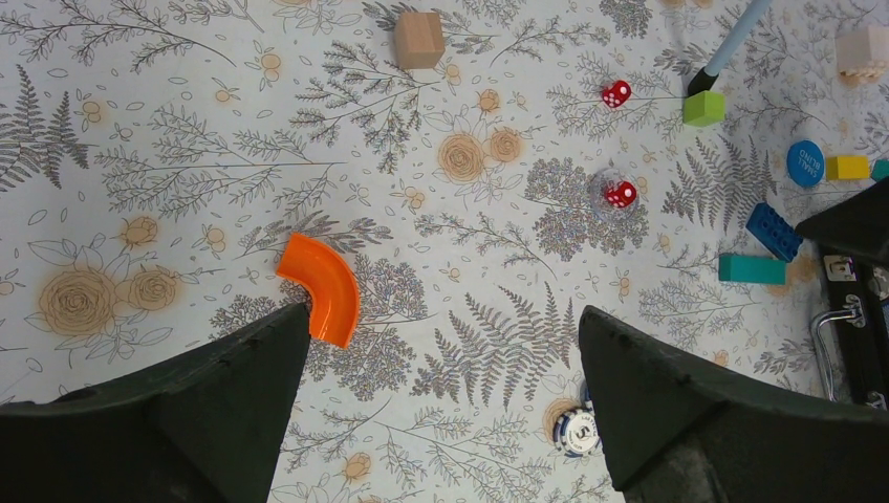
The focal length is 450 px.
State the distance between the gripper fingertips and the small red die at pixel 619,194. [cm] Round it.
29 cm.
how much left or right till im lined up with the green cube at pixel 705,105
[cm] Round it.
Right: 24 cm.
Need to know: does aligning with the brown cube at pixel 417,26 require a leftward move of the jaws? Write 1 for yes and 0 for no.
1
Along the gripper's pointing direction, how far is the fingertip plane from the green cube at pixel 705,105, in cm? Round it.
29 cm.
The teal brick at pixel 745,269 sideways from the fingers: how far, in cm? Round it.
Right: 30 cm.
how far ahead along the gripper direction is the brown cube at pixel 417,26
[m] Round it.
0.26 m.
